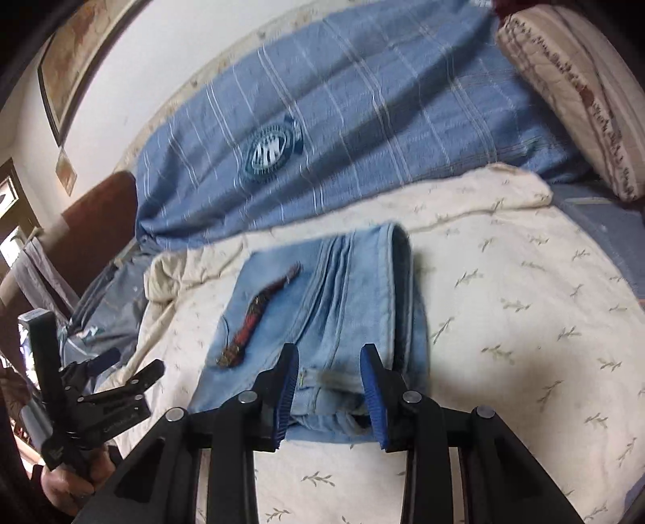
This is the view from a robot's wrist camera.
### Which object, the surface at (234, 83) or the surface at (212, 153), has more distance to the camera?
the surface at (212, 153)

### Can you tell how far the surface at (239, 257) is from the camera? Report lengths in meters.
0.495 m

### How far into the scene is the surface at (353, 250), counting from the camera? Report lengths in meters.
0.213 m

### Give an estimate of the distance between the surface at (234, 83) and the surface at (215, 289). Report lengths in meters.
0.465 m

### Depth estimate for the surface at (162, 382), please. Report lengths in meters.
0.305 m

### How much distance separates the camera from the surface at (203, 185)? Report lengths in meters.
0.522 m

